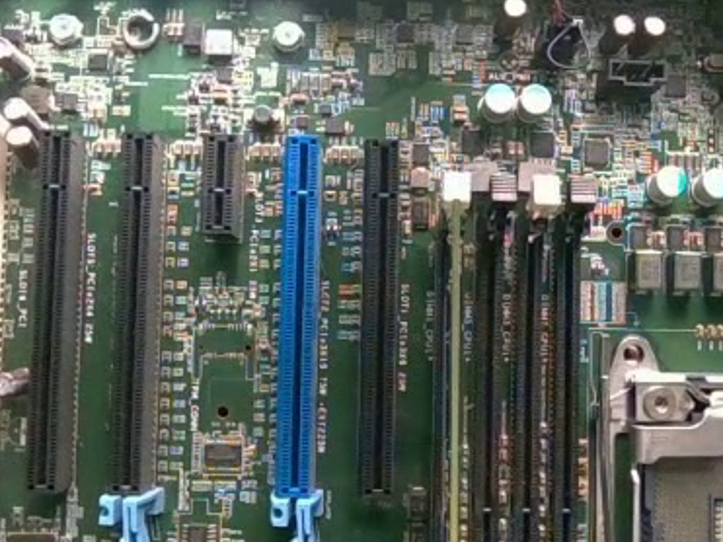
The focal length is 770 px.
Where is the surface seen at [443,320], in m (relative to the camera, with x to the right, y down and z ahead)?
(0.022, 0.013, 0.200)

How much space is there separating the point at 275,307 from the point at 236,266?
0.015 metres

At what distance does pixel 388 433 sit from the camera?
19.4 centimetres

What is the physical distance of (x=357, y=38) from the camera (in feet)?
0.691

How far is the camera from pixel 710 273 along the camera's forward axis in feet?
0.650

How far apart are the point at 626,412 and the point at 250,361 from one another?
9.9 cm

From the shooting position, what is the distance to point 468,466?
0.638ft

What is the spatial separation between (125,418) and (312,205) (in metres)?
0.071

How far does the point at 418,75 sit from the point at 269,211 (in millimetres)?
54

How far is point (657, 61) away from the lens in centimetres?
19.7

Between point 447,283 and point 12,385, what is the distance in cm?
11.1

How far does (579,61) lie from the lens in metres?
0.209

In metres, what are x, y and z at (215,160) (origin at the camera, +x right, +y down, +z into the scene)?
(-0.037, -0.028, 0.200)

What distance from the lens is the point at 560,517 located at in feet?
0.630

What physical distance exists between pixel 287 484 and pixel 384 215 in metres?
0.072

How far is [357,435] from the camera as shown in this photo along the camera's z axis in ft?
0.650

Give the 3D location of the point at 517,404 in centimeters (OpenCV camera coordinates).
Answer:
(4.1, 3.5, 19.6)

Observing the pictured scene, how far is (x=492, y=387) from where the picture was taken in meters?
0.196
